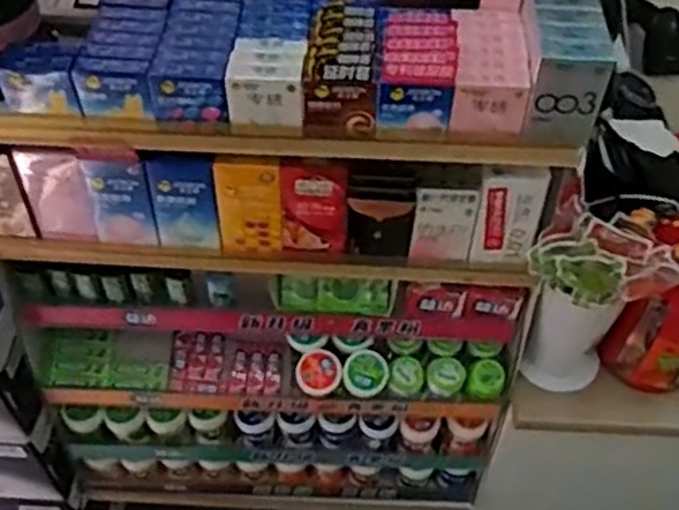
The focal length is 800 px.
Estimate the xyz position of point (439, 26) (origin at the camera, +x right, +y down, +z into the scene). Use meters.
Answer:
(0.086, -0.194, 0.684)

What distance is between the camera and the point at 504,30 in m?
0.73

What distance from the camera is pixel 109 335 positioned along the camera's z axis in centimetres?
104.4

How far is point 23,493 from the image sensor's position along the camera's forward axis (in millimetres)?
1124

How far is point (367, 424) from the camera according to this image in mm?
1075

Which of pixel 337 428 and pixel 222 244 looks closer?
pixel 222 244

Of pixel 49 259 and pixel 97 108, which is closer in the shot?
pixel 97 108

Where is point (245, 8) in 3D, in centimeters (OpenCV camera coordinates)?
(-8.6, -22.7, 74.5)

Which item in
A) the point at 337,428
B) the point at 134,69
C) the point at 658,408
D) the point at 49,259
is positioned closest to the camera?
the point at 134,69

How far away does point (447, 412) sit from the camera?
3.406 ft

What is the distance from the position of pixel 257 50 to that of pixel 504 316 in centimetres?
42.5

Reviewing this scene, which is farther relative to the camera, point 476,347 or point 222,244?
point 476,347

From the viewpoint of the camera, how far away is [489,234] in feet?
2.65

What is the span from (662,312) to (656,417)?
15.6 cm

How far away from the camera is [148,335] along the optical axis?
1.05 metres

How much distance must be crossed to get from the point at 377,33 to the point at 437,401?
49.9 centimetres

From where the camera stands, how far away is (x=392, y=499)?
1.19 metres

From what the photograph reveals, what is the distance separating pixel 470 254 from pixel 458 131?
6.44 inches

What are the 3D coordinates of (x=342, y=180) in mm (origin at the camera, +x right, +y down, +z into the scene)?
(3, -72, 774)

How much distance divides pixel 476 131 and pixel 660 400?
18.77 inches

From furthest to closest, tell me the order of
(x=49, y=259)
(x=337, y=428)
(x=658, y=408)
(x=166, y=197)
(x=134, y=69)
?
(x=337, y=428) → (x=658, y=408) → (x=49, y=259) → (x=166, y=197) → (x=134, y=69)

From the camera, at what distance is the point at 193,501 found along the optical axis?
4.070 feet

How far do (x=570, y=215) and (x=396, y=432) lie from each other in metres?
0.42
